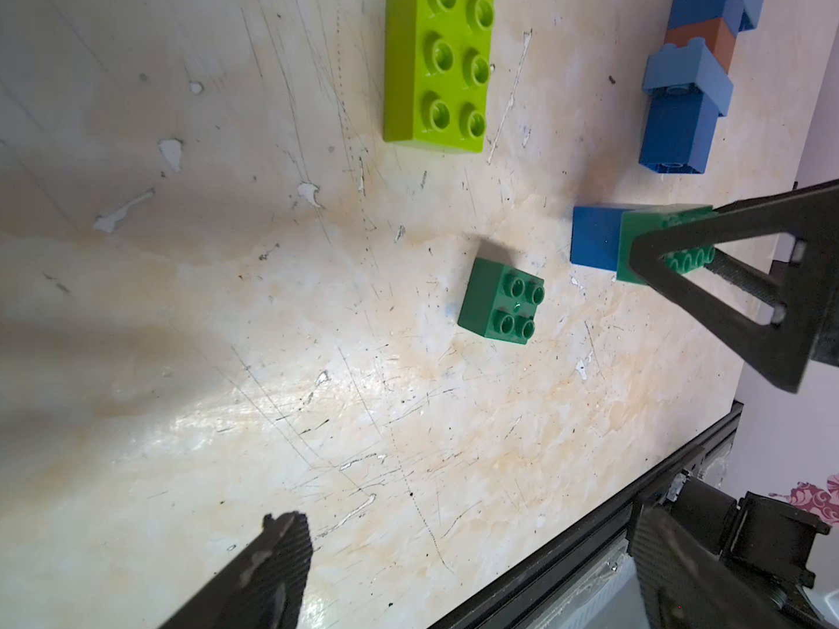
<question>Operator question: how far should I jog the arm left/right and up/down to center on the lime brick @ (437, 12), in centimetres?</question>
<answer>Left 0.9cm and up 11.2cm</answer>
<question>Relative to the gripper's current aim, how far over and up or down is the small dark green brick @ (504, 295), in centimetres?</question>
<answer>Right 1.6cm and up 1.7cm</answer>
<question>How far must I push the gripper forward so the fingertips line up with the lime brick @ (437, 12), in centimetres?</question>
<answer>8.3cm</answer>
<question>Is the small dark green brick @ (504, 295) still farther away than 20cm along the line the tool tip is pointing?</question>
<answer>No</answer>
